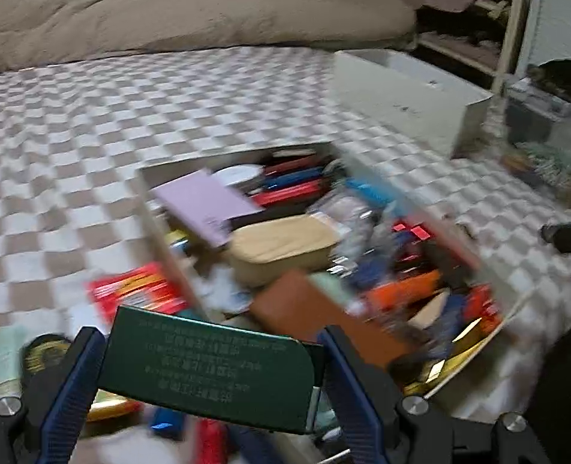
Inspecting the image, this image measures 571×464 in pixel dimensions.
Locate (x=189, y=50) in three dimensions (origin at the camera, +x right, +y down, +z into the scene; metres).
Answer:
(-0.261, -0.540, 0.971)

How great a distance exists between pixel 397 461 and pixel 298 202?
308 millimetres

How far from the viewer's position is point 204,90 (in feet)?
2.291

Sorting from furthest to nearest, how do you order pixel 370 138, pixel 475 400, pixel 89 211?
1. pixel 370 138
2. pixel 89 211
3. pixel 475 400

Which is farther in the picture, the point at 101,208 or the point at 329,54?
the point at 329,54

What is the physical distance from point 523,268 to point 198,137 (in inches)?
19.67

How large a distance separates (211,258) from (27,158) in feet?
1.073

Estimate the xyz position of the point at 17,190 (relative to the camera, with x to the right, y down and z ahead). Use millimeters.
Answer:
(-317, -53, 355)

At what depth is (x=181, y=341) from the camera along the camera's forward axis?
0.339 ft

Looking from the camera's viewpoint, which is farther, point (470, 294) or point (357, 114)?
point (357, 114)

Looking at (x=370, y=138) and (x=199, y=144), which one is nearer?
(x=199, y=144)

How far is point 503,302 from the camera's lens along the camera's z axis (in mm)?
322

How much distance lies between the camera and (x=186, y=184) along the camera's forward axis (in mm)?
339

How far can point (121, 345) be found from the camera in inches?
3.96

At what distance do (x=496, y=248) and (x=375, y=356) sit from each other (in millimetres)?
329

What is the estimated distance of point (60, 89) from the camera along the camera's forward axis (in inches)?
24.39

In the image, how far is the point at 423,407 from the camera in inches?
3.05

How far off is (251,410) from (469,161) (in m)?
0.717

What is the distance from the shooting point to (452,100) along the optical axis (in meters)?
0.605

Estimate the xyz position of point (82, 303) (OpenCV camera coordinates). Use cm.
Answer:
(-15.9, 5.8, 25.6)

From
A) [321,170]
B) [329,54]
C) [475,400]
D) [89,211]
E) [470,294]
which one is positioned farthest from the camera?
[329,54]

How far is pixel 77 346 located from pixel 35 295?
0.708ft

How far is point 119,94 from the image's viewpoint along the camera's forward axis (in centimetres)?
62.8
